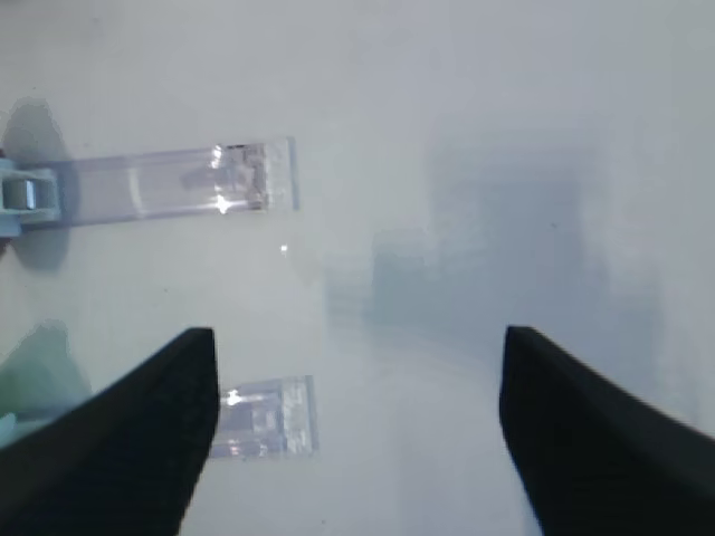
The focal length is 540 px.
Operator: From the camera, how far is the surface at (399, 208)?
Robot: ~27.6 cm
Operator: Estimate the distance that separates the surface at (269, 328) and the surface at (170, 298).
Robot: ~5.3 cm
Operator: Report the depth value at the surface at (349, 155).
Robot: ~27.6 cm
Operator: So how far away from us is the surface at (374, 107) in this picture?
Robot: ~27.5 cm
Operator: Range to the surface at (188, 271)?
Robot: ~27.8 cm
